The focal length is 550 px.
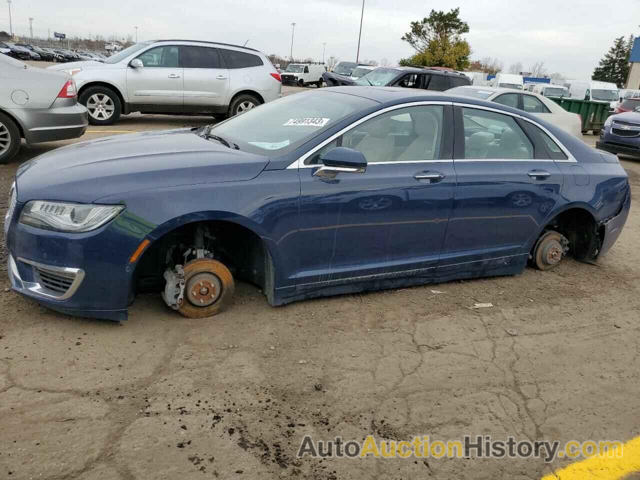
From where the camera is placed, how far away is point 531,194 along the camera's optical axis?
4469 mm

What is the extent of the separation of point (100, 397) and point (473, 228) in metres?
2.87

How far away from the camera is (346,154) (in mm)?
3572

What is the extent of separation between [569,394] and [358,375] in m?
1.24

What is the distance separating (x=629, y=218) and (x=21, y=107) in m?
8.18

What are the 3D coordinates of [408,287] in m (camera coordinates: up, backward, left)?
(-0.38, -4.45, -0.71)

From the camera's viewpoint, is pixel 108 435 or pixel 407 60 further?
pixel 407 60

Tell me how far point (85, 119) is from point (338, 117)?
5177 mm

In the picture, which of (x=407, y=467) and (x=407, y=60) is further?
(x=407, y=60)

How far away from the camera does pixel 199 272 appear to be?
356cm

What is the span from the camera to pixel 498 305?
434 cm

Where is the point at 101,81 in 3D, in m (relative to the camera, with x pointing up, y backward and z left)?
(3.04, -10.61, 4.18)

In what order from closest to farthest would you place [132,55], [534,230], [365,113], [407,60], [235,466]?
[235,466] < [365,113] < [534,230] < [132,55] < [407,60]

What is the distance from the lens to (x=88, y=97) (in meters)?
10.6

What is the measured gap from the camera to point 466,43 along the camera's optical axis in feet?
179

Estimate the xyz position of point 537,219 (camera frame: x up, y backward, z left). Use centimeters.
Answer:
(17, -459, -181)

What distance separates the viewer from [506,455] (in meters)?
2.69

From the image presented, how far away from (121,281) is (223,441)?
3.88 ft

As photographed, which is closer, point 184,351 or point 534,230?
point 184,351

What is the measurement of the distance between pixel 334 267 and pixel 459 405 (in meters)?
1.26

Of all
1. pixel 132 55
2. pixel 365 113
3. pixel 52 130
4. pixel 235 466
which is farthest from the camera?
pixel 132 55

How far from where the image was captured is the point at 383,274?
4.04m

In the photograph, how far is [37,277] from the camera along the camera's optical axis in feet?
10.6
